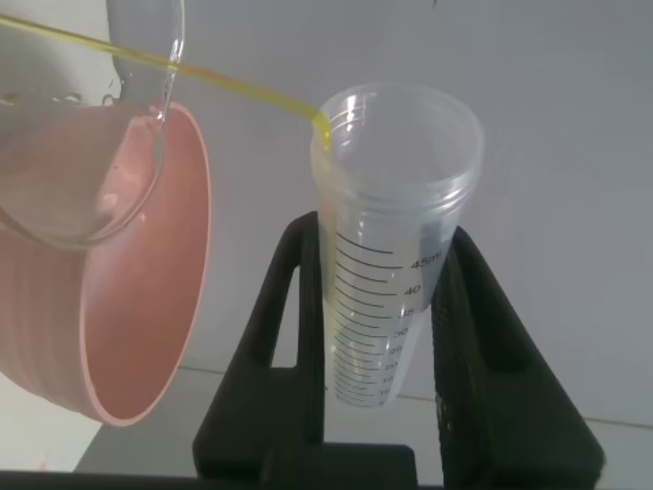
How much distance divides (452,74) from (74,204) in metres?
0.23

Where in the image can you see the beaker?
(41,136)

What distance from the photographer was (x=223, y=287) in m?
0.36

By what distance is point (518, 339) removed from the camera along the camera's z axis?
0.08 meters

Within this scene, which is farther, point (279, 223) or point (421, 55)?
point (279, 223)

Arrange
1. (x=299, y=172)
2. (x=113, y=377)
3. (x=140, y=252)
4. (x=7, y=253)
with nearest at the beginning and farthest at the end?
(x=7, y=253) < (x=113, y=377) < (x=140, y=252) < (x=299, y=172)

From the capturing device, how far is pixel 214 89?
28.8 cm

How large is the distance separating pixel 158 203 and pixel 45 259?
0.12m

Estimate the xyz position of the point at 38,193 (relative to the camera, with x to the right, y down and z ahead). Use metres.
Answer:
(-0.098, -0.017, 0.152)

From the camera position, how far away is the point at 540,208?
31.7 cm

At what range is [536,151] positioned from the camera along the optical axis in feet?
0.98

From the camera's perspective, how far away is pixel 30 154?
16.2 cm

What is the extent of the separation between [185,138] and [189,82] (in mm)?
67

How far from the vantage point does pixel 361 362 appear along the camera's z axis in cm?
12.8

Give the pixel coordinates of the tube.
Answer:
(388, 203)

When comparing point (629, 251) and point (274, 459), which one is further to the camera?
point (629, 251)

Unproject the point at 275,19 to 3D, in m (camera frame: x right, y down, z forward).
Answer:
(-0.030, -0.135, 0.267)

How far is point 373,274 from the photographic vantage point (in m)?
0.11
